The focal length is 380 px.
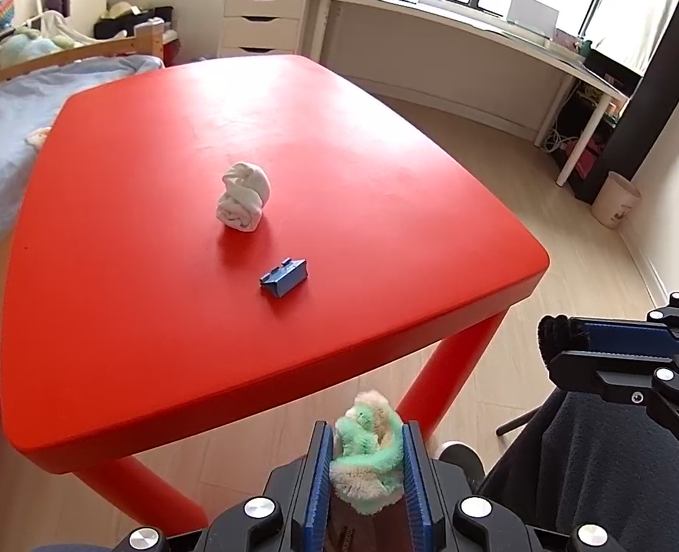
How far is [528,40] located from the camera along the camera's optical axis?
5.234 ft

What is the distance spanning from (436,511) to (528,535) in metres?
0.021

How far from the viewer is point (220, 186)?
0.363 metres

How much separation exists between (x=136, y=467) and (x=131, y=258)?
221 millimetres

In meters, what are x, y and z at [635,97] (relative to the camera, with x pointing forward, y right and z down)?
(1.194, 1.270, -0.879)

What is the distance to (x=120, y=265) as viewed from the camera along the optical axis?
0.905ft

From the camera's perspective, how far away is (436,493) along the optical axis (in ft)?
0.245

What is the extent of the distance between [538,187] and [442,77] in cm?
83.4

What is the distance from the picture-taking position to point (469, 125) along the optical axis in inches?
77.11

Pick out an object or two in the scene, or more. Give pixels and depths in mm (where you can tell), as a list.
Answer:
- small blue block (285, 278): 272 mm
- white rolled sock (243, 197): 302 mm
- red table (164, 306): 254 mm
- small waste basket (615, 201): 1421 mm
- long desk (487, 39)

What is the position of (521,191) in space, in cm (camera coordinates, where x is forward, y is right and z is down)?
(153.0, 78.7, -39.8)

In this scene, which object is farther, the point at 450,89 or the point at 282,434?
the point at 450,89

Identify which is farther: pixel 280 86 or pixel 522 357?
pixel 522 357

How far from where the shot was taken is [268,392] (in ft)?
0.779

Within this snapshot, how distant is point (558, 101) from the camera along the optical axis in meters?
1.763

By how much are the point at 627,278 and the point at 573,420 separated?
1.413 metres

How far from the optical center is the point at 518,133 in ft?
6.680

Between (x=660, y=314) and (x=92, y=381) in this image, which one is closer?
(x=660, y=314)
